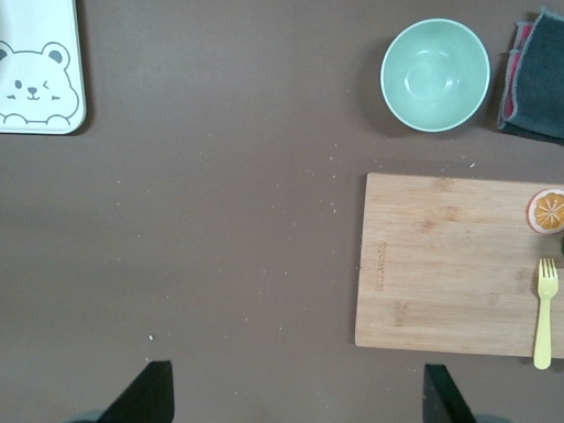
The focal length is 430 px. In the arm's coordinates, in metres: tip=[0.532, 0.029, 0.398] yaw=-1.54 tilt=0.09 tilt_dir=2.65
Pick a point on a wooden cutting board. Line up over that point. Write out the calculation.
Wooden cutting board: pixel (453, 251)
Where the gripper would land: (332, 206)
Error right in the image ≈ 0.156 m
Error up in the image ≈ -0.057 m
Image right, in the arm's axes = (cos(yaw), sin(yaw)) = (cos(-1.54), sin(-1.54)) = (0.031, -1.000)
Image up, in the arm's axes = (-sin(yaw), cos(yaw)) = (1.000, 0.031)
Move = error right · image right + error up · image up = 0.156 · (0.031, -1.000) + (-0.057) · (1.000, 0.031) = (-0.052, -0.158) m
Target = tip + move = (0.532, 0.029) + (-0.052, -0.158) = (0.480, -0.129) m
Length of the move = √((-0.052)² + (-0.158)²) = 0.166 m
Lined up to begin with (within 0.02 m)? 0.166 ≥ 0.02, so no
